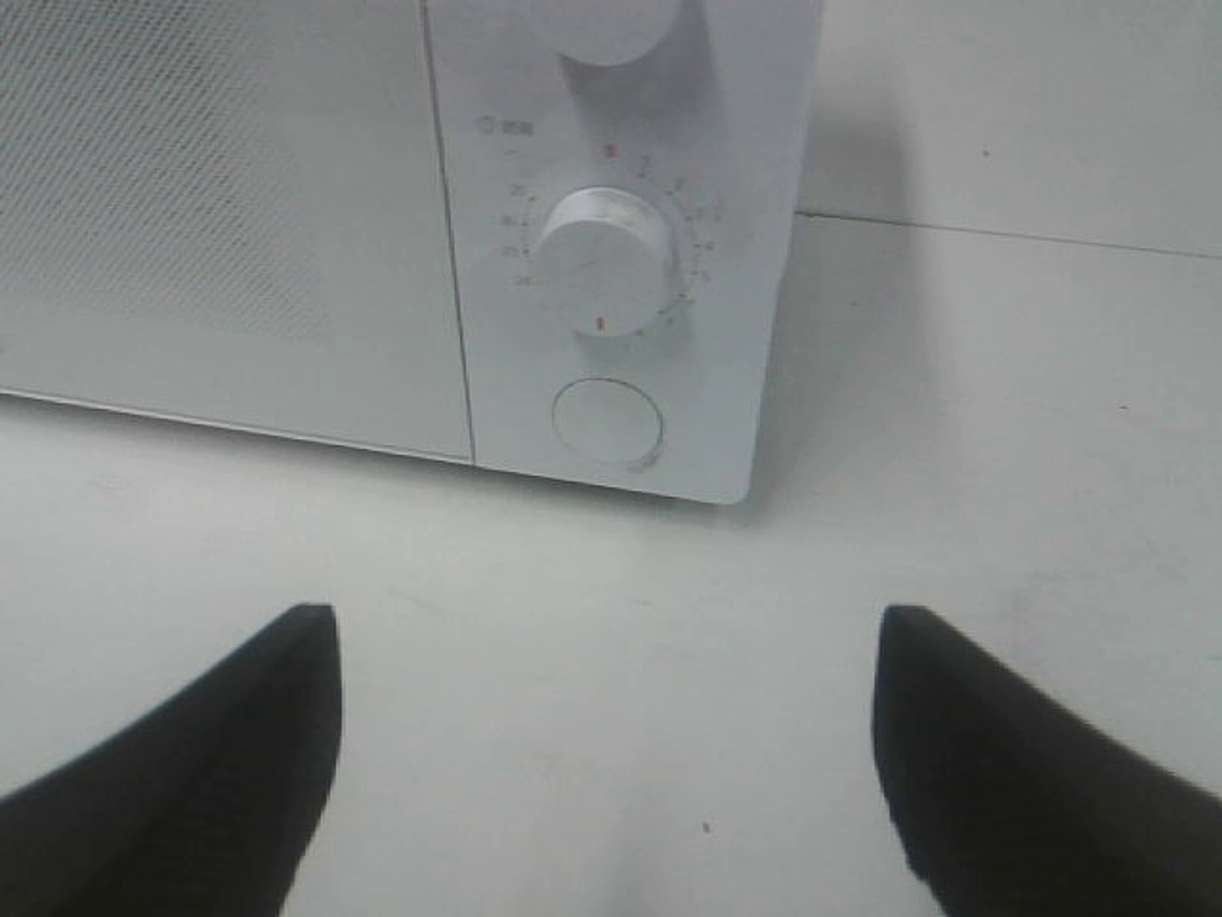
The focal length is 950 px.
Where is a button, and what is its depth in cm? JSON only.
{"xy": [606, 419], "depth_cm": 30.2}
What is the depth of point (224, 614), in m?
0.297
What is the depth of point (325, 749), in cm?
11.2
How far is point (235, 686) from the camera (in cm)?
9.2
